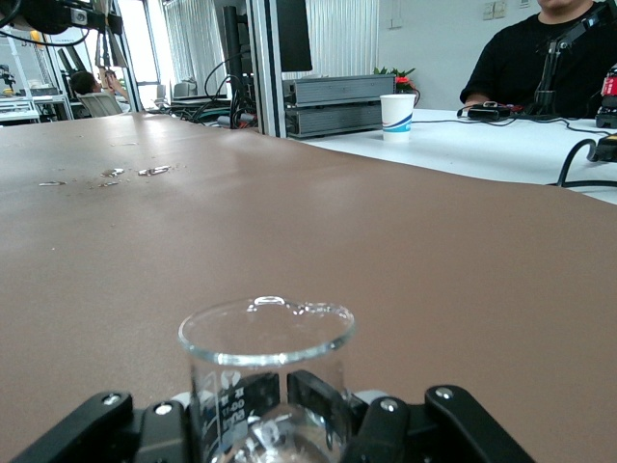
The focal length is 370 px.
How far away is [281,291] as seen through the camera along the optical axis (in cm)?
23.2

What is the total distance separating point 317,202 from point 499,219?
0.171 metres

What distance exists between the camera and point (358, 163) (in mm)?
534

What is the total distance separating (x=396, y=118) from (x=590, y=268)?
53.5 cm

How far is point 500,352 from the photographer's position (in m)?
0.173

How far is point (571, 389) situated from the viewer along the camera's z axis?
15.2 cm

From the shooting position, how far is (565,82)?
977mm

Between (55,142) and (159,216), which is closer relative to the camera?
(159,216)

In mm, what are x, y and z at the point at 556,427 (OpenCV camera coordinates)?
(91, 72, 137)

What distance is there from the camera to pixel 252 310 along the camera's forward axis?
150mm

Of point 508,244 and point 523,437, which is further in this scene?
point 508,244

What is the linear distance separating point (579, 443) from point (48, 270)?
0.328 meters

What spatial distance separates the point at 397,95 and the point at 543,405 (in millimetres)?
654

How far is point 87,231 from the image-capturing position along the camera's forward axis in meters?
0.346

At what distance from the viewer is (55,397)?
0.162 metres

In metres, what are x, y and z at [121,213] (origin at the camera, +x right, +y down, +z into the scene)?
(-0.197, -0.020, 0.388)

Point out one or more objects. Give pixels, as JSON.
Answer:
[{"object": "beaker", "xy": [265, 370]}]

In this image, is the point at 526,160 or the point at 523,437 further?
the point at 526,160
